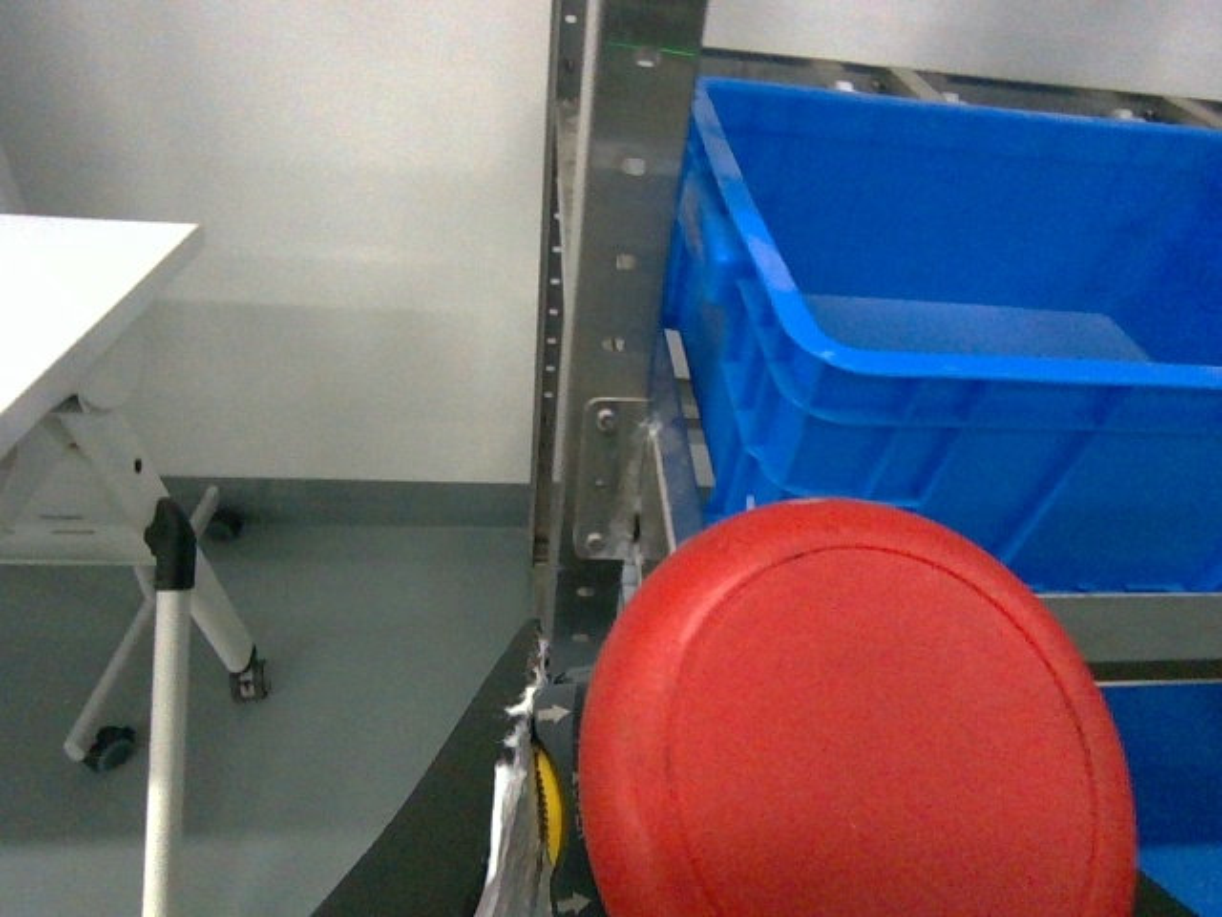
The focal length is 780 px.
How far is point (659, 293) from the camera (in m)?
0.427
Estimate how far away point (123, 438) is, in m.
0.791
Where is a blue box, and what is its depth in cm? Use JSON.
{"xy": [944, 310], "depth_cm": 63.9}
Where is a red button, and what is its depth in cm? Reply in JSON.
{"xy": [842, 721], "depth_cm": 6.0}
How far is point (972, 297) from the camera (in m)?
0.645
